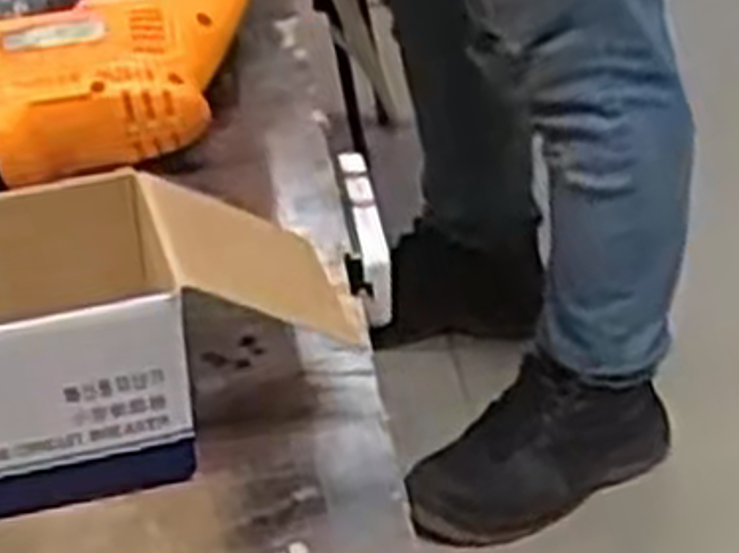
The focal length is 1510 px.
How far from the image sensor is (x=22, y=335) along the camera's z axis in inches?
19.41

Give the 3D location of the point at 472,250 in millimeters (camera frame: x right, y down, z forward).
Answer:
(116, -29, 1765)

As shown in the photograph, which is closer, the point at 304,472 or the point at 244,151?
the point at 304,472

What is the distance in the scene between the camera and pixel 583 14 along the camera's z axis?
1.305 metres

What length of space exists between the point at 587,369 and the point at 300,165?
75.3 cm

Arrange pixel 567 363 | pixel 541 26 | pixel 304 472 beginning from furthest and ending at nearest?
pixel 567 363, pixel 541 26, pixel 304 472

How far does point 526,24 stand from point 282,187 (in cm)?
60.2

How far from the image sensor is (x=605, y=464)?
5.023 feet

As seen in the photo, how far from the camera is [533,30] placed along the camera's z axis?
4.256ft

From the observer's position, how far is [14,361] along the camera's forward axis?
1.631 ft

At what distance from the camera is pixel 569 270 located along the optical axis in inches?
54.26

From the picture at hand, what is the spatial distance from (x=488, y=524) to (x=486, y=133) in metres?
0.415

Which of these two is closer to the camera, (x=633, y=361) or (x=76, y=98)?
(x=76, y=98)

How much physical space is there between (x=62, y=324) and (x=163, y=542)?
86mm

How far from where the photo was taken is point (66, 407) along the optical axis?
1.684 feet

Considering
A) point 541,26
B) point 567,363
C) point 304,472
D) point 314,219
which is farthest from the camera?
point 567,363

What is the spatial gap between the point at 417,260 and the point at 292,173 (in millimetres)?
1000

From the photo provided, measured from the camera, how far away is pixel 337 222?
0.711 meters

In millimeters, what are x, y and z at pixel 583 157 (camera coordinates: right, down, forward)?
(181, -101, 1342)

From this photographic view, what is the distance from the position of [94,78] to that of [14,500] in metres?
0.260

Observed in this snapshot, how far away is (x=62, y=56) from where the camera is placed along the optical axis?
0.725 metres

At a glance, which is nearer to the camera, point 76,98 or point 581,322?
point 76,98

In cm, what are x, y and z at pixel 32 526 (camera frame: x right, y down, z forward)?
(-11.9, 8.8, 52.2)
